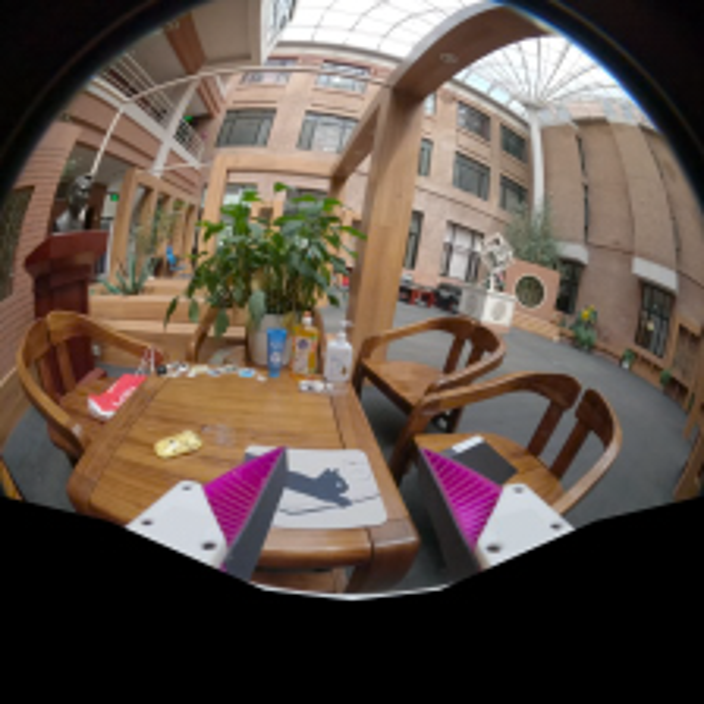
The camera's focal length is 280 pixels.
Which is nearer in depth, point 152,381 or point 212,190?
Looking at point 152,381 and point 212,190, what sits nearer the lens is point 152,381.

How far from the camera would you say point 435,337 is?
The picture puts point 435,337 at a depth of 4.28m.

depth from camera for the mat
Seen from the camera, the mat lies at a depth of 0.45m.

